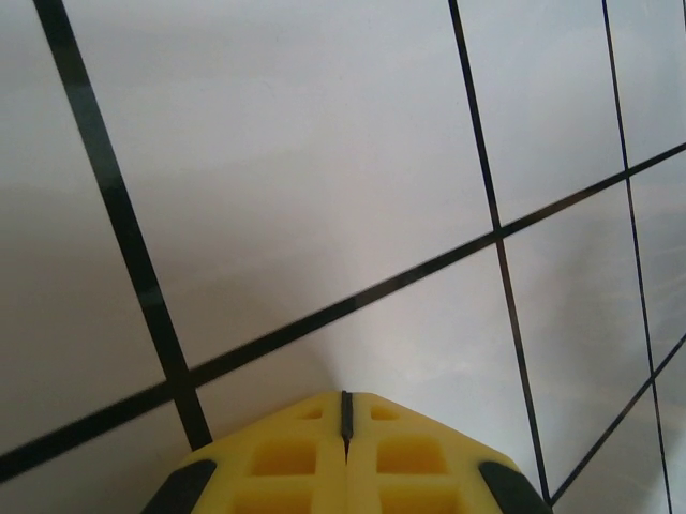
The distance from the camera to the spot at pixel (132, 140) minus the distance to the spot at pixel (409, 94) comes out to -3.8 cm.
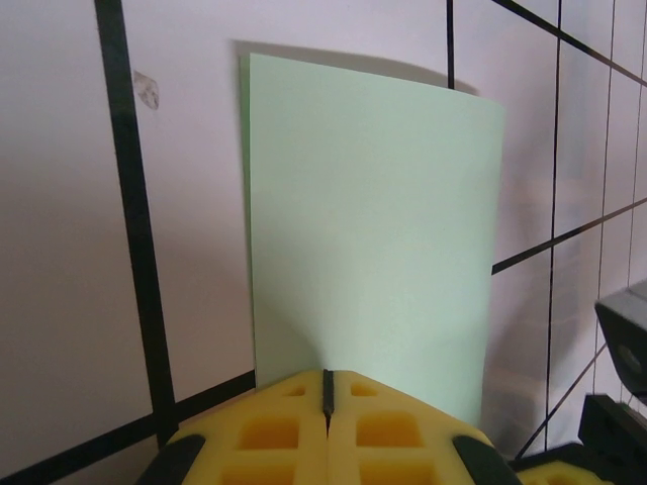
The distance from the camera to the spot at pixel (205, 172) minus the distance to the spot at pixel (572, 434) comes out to -19.1 cm.
